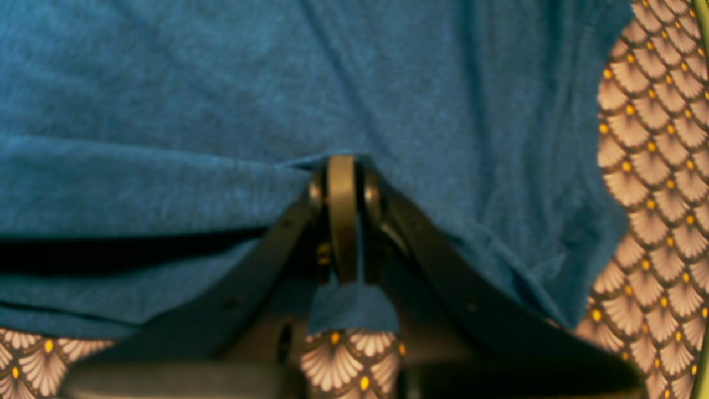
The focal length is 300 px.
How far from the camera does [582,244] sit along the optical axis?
17.8cm

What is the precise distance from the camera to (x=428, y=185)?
0.17 metres

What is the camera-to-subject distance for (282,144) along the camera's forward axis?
0.16 m

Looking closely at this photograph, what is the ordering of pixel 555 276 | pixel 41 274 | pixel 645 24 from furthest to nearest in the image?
pixel 645 24 > pixel 555 276 > pixel 41 274

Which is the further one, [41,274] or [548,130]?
[548,130]

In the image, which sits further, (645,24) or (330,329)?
(645,24)

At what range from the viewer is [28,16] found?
15.1 cm

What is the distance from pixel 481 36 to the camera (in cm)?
18.5

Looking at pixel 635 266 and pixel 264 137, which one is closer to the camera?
pixel 264 137

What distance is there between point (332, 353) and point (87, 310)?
116 mm

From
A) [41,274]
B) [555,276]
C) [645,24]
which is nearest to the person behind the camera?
[41,274]

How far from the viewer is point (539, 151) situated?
184 mm

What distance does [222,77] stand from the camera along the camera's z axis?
0.534ft

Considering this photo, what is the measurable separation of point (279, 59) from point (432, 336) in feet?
0.53

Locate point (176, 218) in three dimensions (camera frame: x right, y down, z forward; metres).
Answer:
(-0.079, 0.008, 0.134)

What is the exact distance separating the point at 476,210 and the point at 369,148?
71 mm

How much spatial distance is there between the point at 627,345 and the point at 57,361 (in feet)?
1.03

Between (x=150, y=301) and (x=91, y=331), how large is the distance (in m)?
0.03

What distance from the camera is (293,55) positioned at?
171 millimetres

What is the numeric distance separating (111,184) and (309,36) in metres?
0.12

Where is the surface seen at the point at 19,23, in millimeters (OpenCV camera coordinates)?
(-171, -90, 150)

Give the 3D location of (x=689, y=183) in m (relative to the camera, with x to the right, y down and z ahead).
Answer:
(0.230, -0.011, 0.204)

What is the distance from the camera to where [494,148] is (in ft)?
0.59
